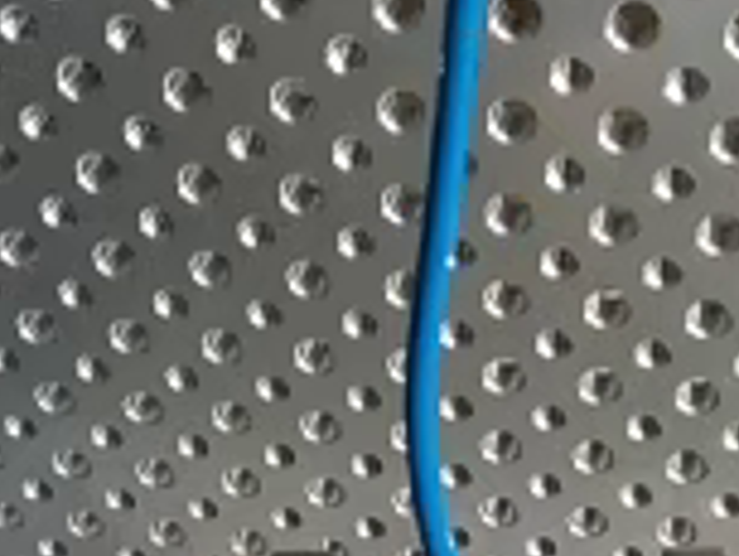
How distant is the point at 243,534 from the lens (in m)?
0.343

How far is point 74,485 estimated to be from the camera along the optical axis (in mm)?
340

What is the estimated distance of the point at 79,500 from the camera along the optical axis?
1.124ft

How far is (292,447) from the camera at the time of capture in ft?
1.050

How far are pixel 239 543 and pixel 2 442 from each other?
0.191 ft

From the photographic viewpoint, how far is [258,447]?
1.056ft

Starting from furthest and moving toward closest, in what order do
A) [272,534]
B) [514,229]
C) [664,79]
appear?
[272,534] → [514,229] → [664,79]

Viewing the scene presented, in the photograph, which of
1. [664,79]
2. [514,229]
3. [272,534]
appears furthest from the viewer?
[272,534]

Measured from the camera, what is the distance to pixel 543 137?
10.39 inches

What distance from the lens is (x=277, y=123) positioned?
0.897ft

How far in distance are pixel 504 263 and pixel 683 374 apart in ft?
0.144

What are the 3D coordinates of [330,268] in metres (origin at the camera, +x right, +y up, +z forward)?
(-0.008, 0.002, 0.291)

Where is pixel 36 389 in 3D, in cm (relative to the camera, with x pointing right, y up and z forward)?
(-7.3, -2.5, 32.5)

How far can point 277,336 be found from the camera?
30.3cm

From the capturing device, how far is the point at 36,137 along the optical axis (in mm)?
286

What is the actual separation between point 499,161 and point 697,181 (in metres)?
0.036

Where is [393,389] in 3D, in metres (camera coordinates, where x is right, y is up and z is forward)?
(0.005, -0.023, 0.305)

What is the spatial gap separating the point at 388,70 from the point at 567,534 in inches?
4.64

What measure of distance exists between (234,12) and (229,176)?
3.4 cm

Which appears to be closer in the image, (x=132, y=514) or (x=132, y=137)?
(x=132, y=137)

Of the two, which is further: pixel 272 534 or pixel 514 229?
pixel 272 534

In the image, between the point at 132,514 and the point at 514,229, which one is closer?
the point at 514,229
